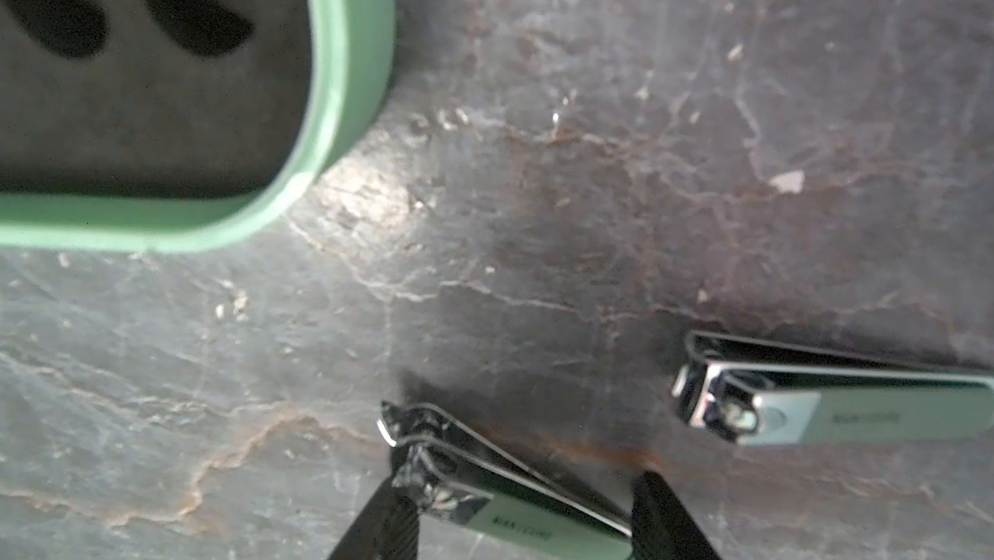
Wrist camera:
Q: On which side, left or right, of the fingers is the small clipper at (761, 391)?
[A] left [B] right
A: B
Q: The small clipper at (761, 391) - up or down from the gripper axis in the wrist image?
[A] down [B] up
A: B
